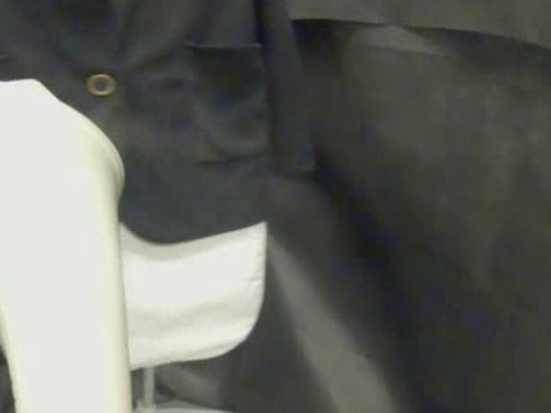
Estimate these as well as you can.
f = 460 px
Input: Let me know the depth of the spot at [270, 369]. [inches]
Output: 50.5
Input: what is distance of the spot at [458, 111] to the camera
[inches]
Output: 26.7
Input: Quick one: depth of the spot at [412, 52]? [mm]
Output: 702
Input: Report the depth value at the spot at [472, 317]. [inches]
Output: 29.8
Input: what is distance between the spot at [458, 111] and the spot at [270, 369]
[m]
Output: 0.984
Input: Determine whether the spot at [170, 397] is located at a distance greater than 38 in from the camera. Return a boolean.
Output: true
